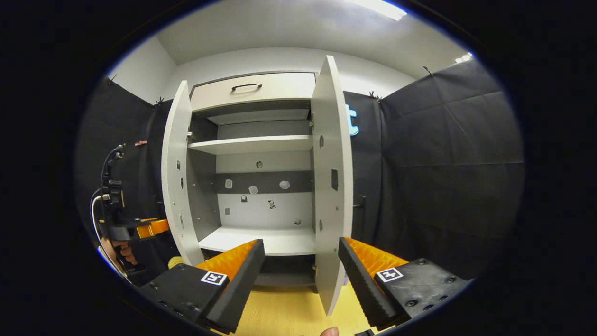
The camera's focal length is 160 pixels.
far object the drawer at (252, 88) vs the spot at pixel (355, 112) = The spot at pixel (355, 112).
depth of the spot at pixel (363, 235) = 94.3 centimeters.
the spot at pixel (394, 147) distance from lens = 92.5 centimeters.
distant one of the spot at pixel (311, 273), the spot at pixel (365, 88) = The spot at pixel (365, 88).
the spot at pixel (357, 100) distance from lens = 106.5 centimeters.
3D distance between the drawer at (252, 88) and the spot at pixel (355, 112) = 84.8 centimeters.
the spot at pixel (407, 158) observed depth = 79.8 centimeters.
